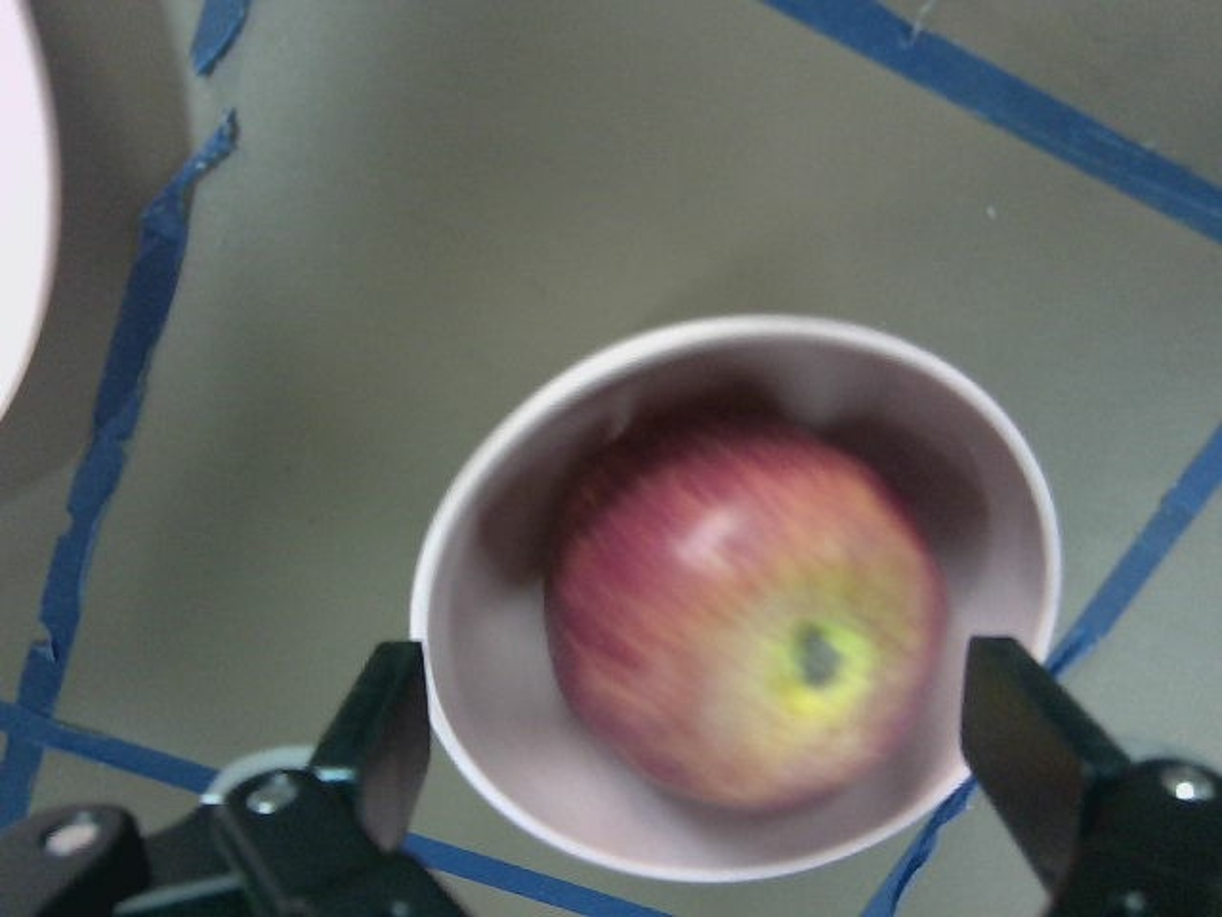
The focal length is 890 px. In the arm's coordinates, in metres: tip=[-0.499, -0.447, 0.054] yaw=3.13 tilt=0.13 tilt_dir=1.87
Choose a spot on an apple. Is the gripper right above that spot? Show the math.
Apple: at (745, 597)
Going straight down, the gripper lands at: (690, 672)
Error right in the image: about 0.010 m
Error up in the image: about 0.016 m
Image right, in the arm's axes = (cos(yaw), sin(yaw)) = (cos(3.13), sin(3.13)) = (-1.000, 0.012)
Image up, in the arm's axes = (-sin(yaw), cos(yaw)) = (-0.012, -1.000)
Move = error right * image right + error up * image up = 0.010 * (-1.000, 0.012) + 0.016 * (-0.012, -1.000) = (-0.010, -0.016) m
Target = tip + move = (-0.499, -0.447) + (-0.010, -0.016) = (-0.509, -0.463) m
Length of the move = sqrt((-0.010)^2 + (-0.016)^2) = 0.019 m
Lined up (within 0.02 m)? 0.019 < 0.02, so yes
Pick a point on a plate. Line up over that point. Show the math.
Plate: at (27, 123)
Going straight down, the gripper lands at: (690, 672)
Error right in the image: about -0.116 m
Error up in the image: about 0.095 m
Image right, in the arm's axes = (cos(yaw), sin(yaw)) = (cos(3.13), sin(3.13)) = (-1.000, 0.012)
Image up, in the arm's axes = (-sin(yaw), cos(yaw)) = (-0.012, -1.000)
Move = error right * image right + error up * image up = -0.116 * (-1.000, 0.012) + 0.095 * (-0.012, -1.000) = (0.115, -0.096) m
Target = tip + move = (-0.499, -0.447) + (0.115, -0.096) = (-0.384, -0.543) m
Length of the move = sqrt(0.115^2 + (-0.096)^2) = 0.150 m
Lined up before moving (within 0.02 m)? 0.150 >= 0.02, so no
